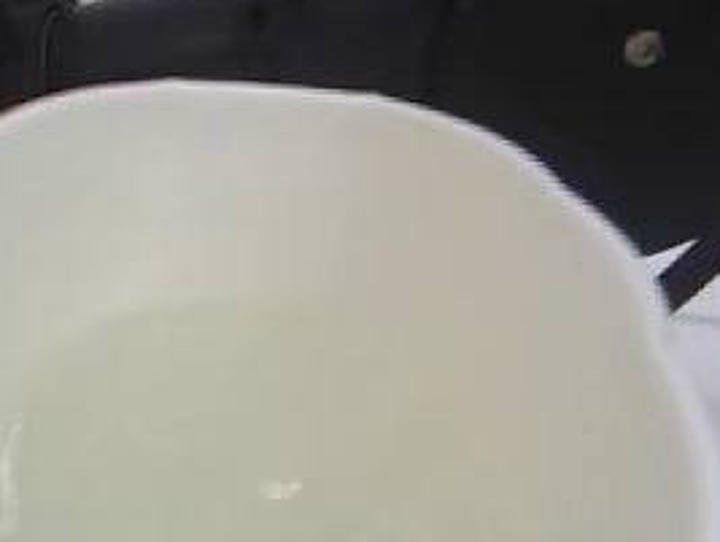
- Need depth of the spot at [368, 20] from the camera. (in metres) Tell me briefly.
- Relative to the camera, the spot at [368, 20] sits at a depth of 0.226 metres.
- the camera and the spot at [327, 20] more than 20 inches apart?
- nope
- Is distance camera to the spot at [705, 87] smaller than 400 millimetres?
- yep
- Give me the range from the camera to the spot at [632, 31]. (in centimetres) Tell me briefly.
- The z-distance from the camera to the spot at [632, 31] is 22.3 centimetres.
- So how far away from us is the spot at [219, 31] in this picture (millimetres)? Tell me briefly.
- The estimated depth of the spot at [219, 31] from the camera is 225 millimetres.
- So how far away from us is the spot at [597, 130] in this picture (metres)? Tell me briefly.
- The distance between the lens and the spot at [597, 130] is 0.231 metres.
